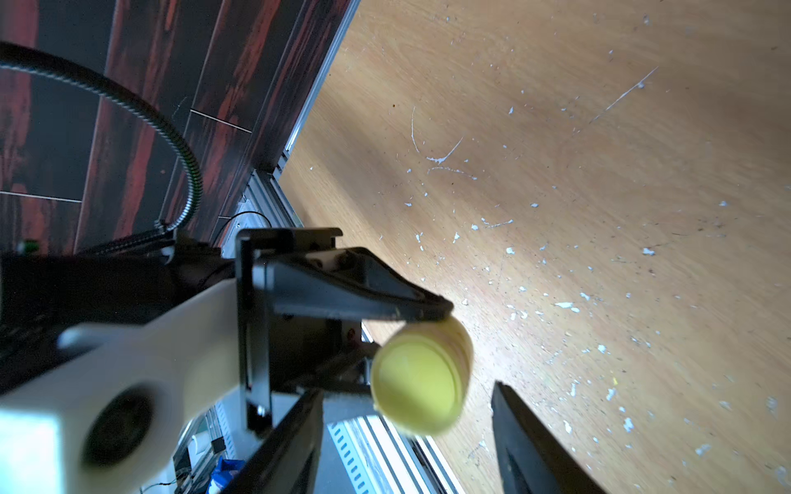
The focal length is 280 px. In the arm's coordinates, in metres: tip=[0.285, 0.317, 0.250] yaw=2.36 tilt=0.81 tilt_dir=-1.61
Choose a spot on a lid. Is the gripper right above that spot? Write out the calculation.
Lid: pixel (417, 379)
Going straight down, the gripper lands at: (401, 402)
Error right in the picture: about 0.006 m
Error up in the picture: about 0.008 m
Picture right, in the arm's axes = (cos(yaw), sin(yaw)) = (cos(2.36), sin(2.36)) = (-0.710, 0.704)
Picture up, in the arm's axes = (-sin(yaw), cos(yaw)) = (-0.704, -0.710)
Move = error right * picture right + error up * picture up = 0.006 * (-0.710, 0.704) + 0.008 * (-0.704, -0.710) = (-0.010, -0.001) m
New position = tip + move = (0.285, 0.317) + (-0.010, -0.001) = (0.275, 0.316) m
Distance to move = sqrt((-0.010)^2 + (-0.001)^2) = 0.010 m
Lined up (within 0.02 m)? 0.010 < 0.02, so yes
